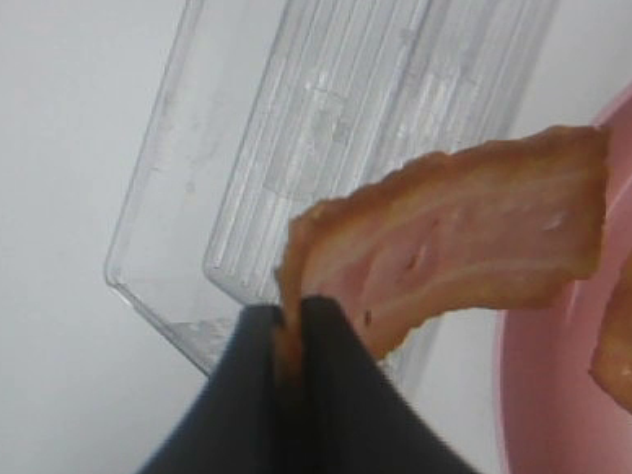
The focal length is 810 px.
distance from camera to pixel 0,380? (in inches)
21.4 inches from the camera.

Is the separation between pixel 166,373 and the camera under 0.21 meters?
No

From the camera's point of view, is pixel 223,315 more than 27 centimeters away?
Yes

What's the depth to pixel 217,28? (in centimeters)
Somewhere near 38.9 centimeters.

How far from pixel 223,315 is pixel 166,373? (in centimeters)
About 5.8 centimeters.

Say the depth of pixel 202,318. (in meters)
Somewhere near 0.369 meters.

